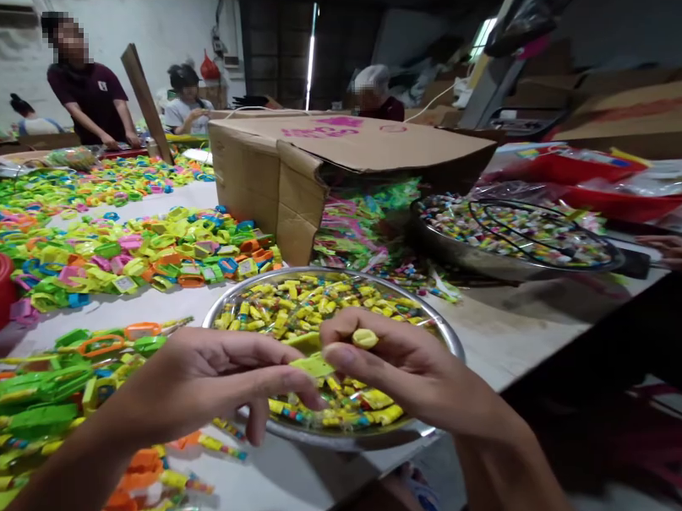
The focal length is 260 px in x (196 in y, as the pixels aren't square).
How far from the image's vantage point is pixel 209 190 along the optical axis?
1118 mm

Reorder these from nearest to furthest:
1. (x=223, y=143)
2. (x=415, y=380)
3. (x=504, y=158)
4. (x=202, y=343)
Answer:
(x=202, y=343), (x=415, y=380), (x=223, y=143), (x=504, y=158)

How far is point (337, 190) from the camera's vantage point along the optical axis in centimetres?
71.3

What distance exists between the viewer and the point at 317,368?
0.16 m

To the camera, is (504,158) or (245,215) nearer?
(245,215)

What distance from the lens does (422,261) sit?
0.68 metres

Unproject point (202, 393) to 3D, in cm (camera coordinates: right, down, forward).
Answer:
(-7.5, 10.3, 12.8)

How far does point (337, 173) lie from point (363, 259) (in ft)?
0.97

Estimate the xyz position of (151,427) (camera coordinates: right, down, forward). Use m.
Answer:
(-0.101, 0.126, 0.115)

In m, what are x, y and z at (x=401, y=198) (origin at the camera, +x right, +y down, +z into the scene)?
(0.149, -0.200, 0.789)

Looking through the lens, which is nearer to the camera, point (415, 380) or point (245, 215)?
point (415, 380)

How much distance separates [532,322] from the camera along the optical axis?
1.918ft

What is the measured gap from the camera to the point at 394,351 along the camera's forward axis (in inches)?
7.33

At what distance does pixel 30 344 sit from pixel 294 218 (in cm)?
58.1

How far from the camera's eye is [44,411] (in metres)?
0.19

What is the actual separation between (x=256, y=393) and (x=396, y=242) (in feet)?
1.91

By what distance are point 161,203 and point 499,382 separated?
1186mm

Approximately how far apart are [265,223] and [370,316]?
550mm

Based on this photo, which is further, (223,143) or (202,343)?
(223,143)

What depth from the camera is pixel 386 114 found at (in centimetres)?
188.5

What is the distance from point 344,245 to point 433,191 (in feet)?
1.64

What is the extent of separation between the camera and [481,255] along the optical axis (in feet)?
1.91

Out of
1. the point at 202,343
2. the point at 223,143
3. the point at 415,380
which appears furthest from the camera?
the point at 223,143
